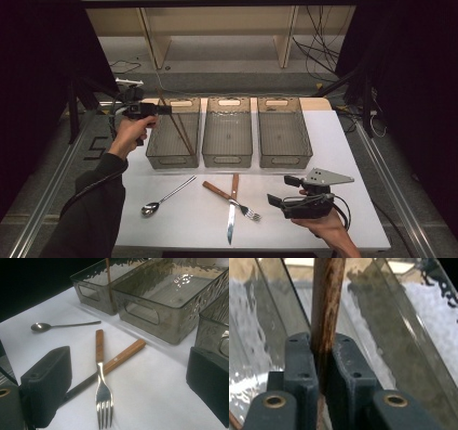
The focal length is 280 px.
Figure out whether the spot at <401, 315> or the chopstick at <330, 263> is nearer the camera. The chopstick at <330, 263>
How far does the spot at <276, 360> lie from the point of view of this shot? 24.5 cm
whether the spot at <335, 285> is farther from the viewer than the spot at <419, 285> No
